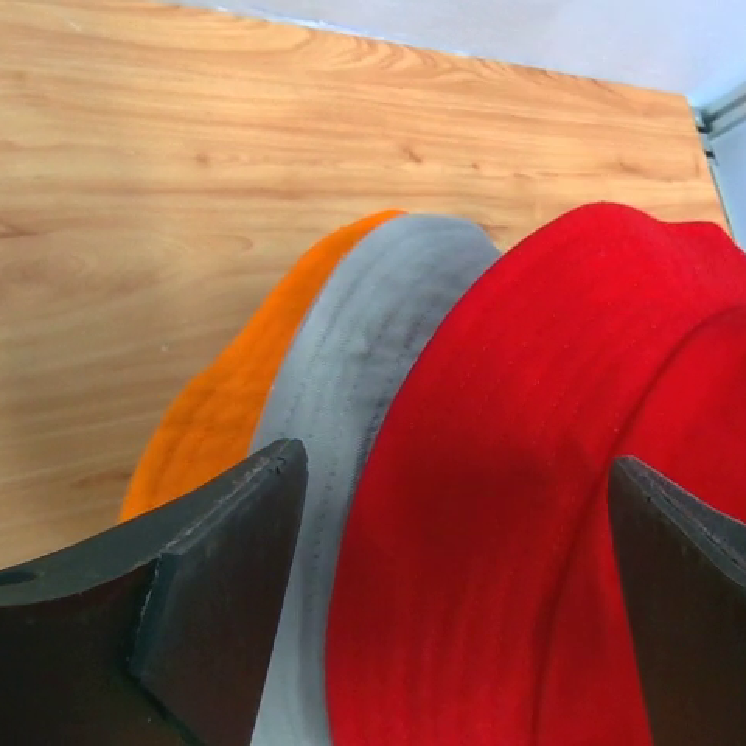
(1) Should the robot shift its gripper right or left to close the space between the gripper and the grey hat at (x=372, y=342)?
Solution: left
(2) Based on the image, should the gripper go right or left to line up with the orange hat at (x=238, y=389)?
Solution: left
